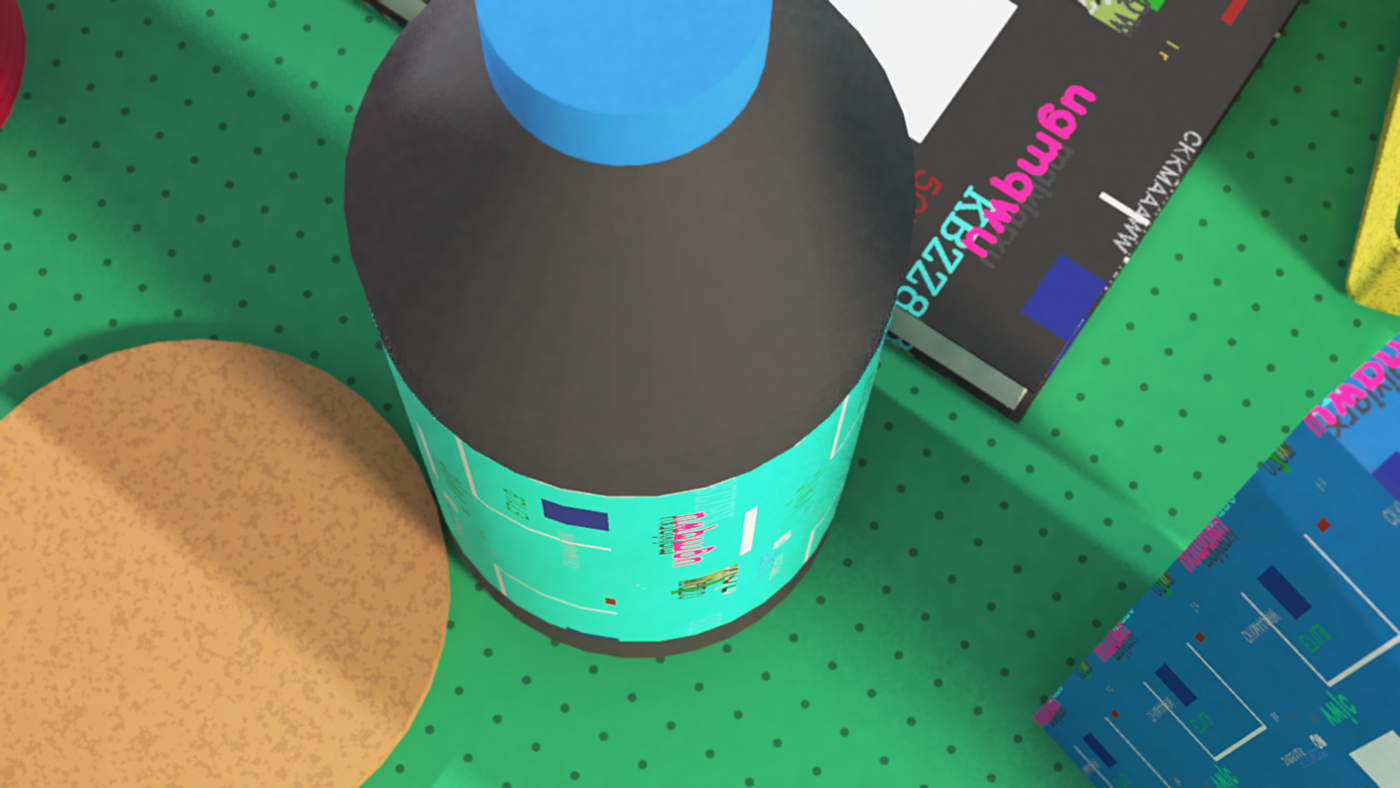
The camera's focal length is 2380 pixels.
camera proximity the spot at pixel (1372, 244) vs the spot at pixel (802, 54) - The spot at pixel (802, 54)
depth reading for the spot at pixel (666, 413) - 0.27 meters
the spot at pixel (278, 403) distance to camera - 0.41 meters
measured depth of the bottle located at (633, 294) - 0.26 meters
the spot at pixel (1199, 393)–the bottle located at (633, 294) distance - 0.18 meters
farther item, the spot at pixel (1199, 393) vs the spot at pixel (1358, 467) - The spot at pixel (1199, 393)
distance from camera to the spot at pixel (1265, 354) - 0.42 meters
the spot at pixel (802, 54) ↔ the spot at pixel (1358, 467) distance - 0.08 meters
